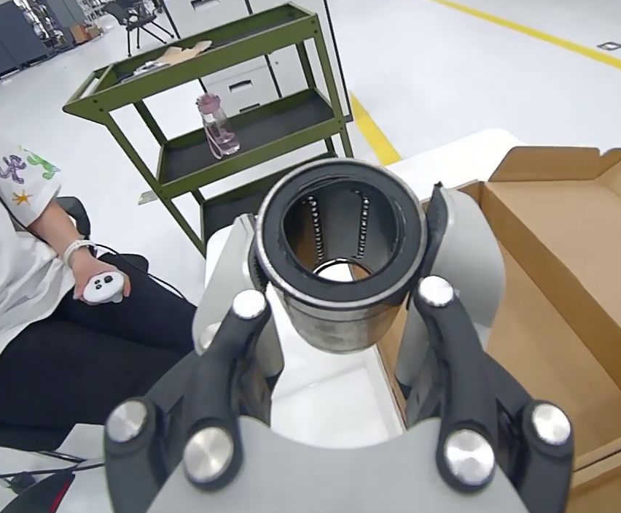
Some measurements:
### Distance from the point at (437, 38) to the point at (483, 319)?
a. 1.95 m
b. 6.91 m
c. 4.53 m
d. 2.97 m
d. 2.97 m

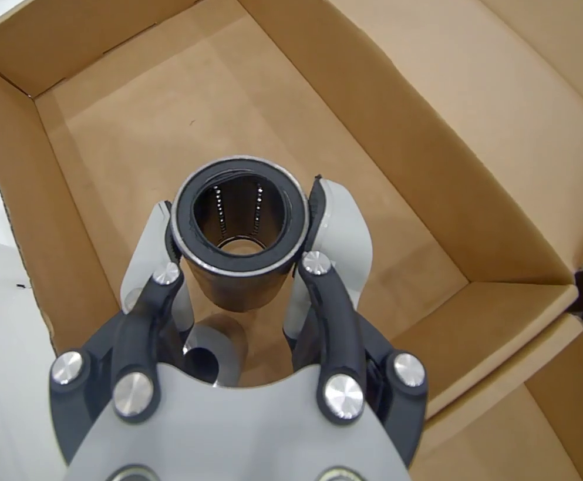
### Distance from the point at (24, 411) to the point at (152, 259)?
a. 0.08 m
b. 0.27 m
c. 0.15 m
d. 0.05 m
a. 0.08 m

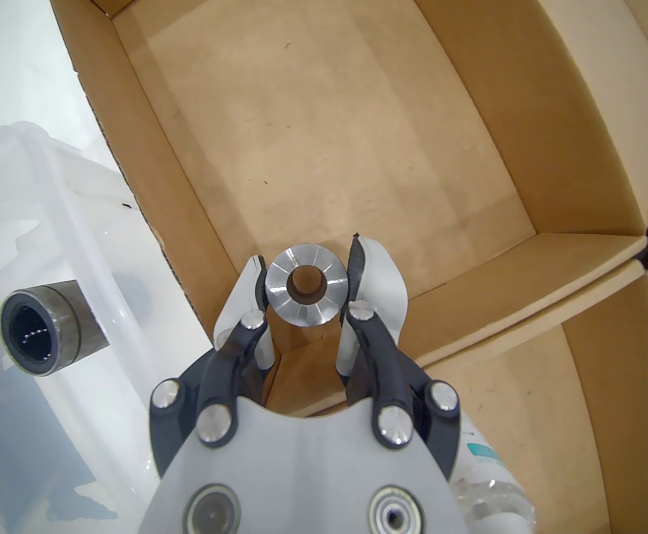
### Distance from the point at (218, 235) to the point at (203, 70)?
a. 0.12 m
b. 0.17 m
a. 0.12 m

